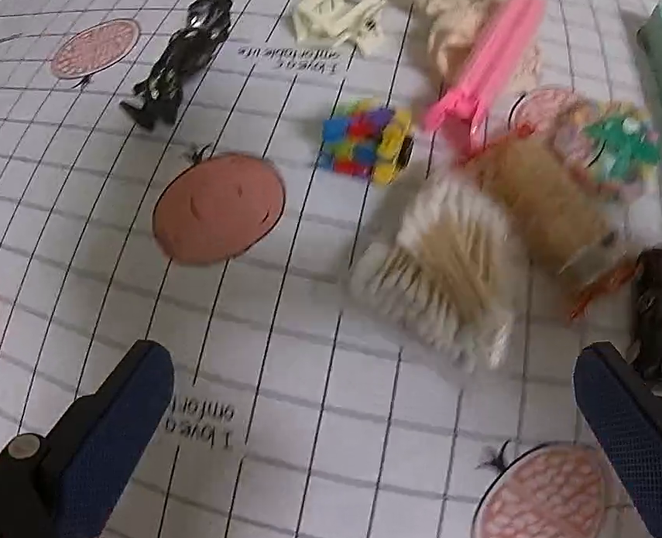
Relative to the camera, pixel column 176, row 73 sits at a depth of 24.2 cm.
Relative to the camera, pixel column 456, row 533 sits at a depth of 17.9 cm.
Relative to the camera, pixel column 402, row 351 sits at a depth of 21.1 cm.
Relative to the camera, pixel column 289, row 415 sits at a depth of 20.2 cm.
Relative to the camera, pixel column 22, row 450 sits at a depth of 6.8 cm.
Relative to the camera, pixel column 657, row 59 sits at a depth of 26.5 cm.
